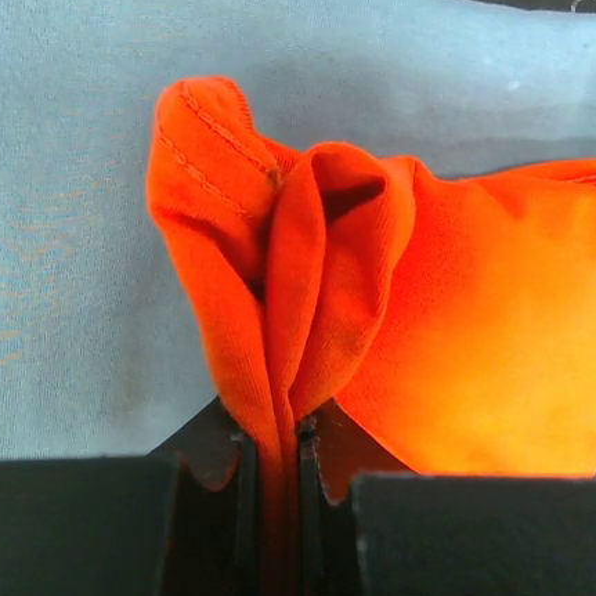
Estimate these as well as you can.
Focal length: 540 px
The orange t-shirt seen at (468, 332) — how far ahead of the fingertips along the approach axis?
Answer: 1.0in
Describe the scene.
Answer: A gripper with dark jaws is pinching a bright fabric item that looks orange, fading to yellow on the right. The cloth is bunched up into folds between the jaws, with a stitched hem visible at the top. Behind it lies a pale blue-grey cloth surface.
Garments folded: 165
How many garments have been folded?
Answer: 165 garments
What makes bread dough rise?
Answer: Yeast
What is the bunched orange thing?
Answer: A piece of fabric, possibly a garment
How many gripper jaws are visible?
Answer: Two
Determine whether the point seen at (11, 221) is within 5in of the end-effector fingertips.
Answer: Yes
